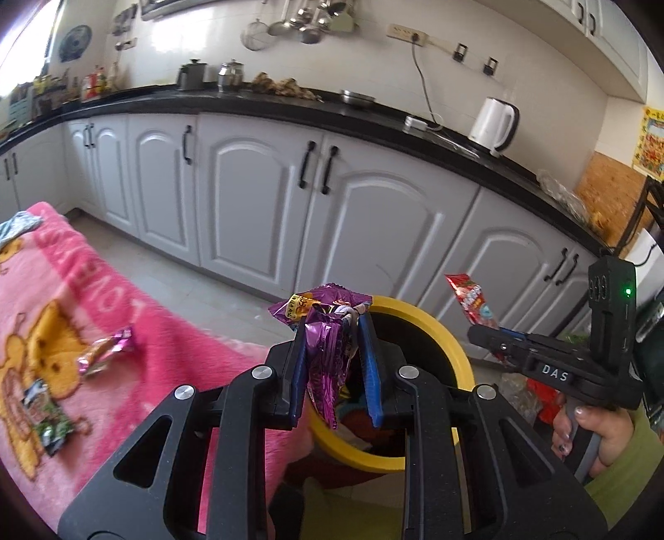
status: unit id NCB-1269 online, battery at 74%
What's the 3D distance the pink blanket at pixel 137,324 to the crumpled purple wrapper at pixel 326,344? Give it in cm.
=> 23.6 centimeters.
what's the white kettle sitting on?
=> the white kettle is on the black countertop.
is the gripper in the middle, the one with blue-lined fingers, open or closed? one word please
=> closed
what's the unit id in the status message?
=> it's NCB-1269
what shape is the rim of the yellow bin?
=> the yellow rim is round, like a ring.
